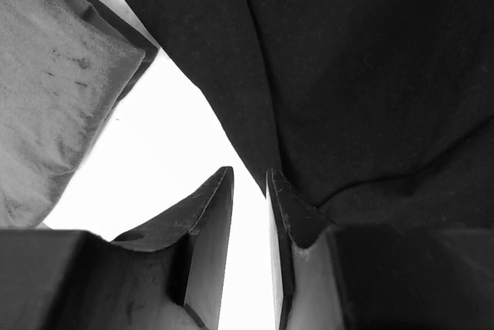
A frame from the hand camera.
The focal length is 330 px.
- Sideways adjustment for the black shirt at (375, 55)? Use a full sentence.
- For the fingers to line up with the black shirt at (375, 55), the hand should shift 3.0 inches to the right.
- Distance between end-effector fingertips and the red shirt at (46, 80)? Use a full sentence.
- The red shirt at (46, 80) lies roughly 6.1 inches from the fingertips.
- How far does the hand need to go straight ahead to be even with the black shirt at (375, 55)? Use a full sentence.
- Along where the gripper points, the separation between its tips and the black shirt at (375, 55) is 3.4 inches.
